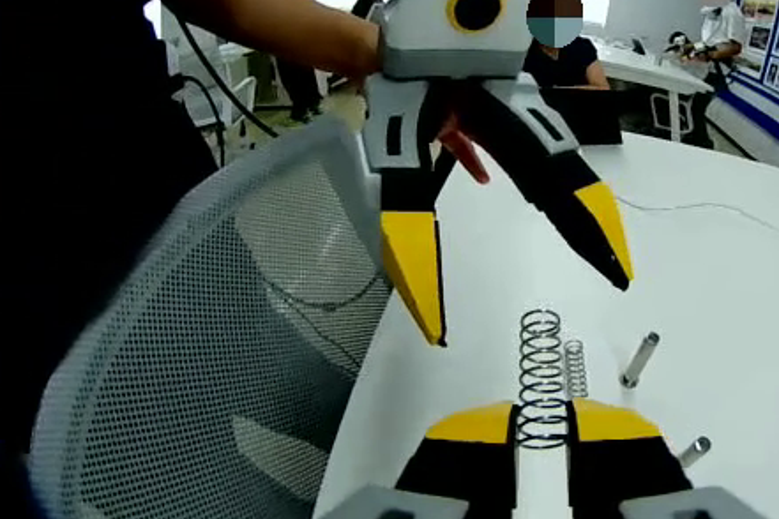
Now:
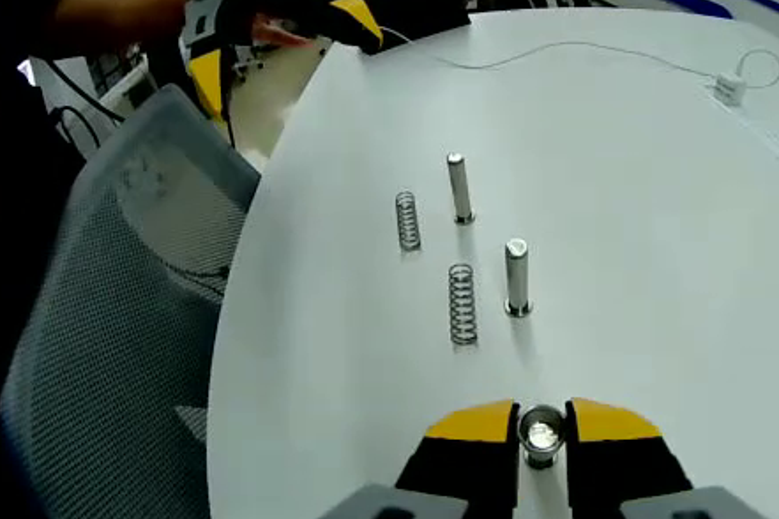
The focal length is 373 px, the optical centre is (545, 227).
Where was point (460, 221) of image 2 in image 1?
[625, 382]
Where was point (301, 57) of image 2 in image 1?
hidden
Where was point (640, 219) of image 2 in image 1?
[765, 411]
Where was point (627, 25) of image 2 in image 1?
[765, 187]
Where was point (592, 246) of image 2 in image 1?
[728, 430]
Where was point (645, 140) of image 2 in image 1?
[776, 330]
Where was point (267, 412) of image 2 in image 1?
hidden
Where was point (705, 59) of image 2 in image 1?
out of view
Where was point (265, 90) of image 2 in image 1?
hidden
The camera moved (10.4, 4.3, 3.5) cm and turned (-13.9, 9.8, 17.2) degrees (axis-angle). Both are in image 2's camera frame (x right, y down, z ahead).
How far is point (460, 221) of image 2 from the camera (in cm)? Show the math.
Same point in image 1: (625, 382)
Lens distortion: too large to triangulate
Depth ≈ 27.8 cm
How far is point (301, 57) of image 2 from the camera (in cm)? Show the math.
Same point in image 1: hidden, so can't triangulate
Depth ≈ 289.5 cm
